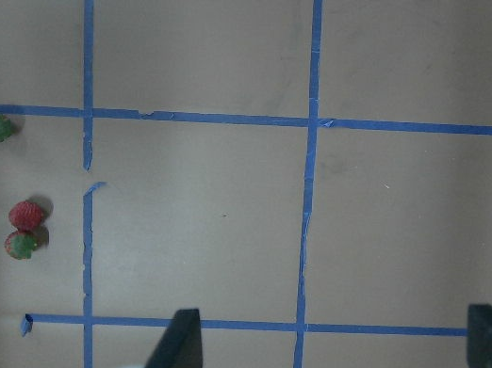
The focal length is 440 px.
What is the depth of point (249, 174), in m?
0.485
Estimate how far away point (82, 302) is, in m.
0.494
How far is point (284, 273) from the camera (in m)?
0.497
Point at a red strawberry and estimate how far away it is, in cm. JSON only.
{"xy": [25, 215], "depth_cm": 46.3}
